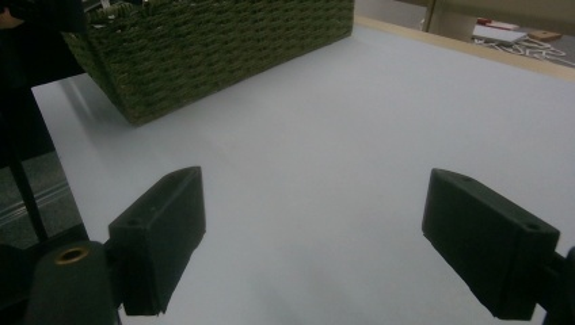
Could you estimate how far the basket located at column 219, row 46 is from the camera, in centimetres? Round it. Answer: Seen from the camera, the basket located at column 219, row 46 lies at a depth of 35 cm.
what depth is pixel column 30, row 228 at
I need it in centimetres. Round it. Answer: The estimated depth of pixel column 30, row 228 from the camera is 107 cm.
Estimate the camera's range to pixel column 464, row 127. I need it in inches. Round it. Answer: From the viewpoint of this photo, pixel column 464, row 127 is 12 in away.
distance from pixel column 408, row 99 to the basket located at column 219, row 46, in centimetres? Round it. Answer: Pixel column 408, row 99 and the basket located at column 219, row 46 are 23 cm apart.
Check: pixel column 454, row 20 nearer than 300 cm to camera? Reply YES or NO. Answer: YES.
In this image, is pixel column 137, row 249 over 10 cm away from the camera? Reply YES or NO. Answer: NO.
